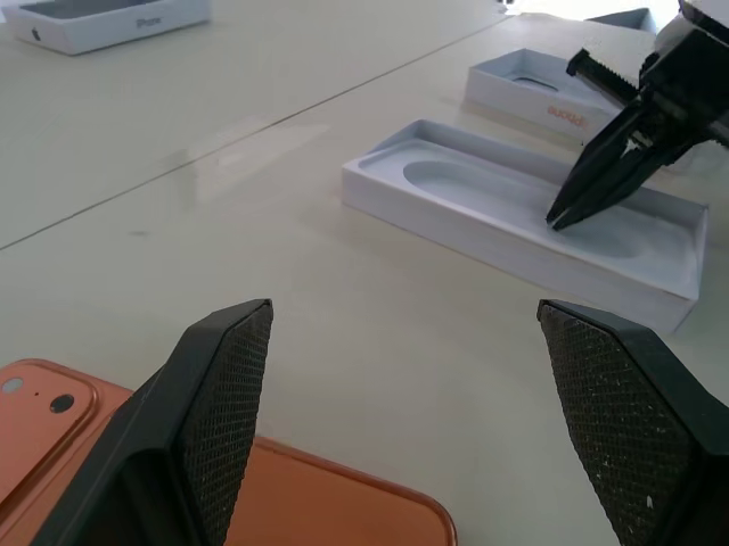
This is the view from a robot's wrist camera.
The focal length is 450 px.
Q1. Distance of point <350, 245> relative to point <287, 209> in cm? Leave out the unit.
A1. 4.7

Q2. Is point <481, 82> further away from the camera than point <539, 269>? Reply YES or NO.
A2. YES.

Q3. Are the camera and point <287, 209> separated by more than 13 cm? Reply YES or NO.
A3. YES.

Q4. Could you estimate how far point <471, 178> is from the camera in cm? Leave out the unit.
A4. 29.0

Q5. How far apart, point to point, are point <235, 369> and point <471, 178> in cm? Leave out the unit.
A5. 24.5

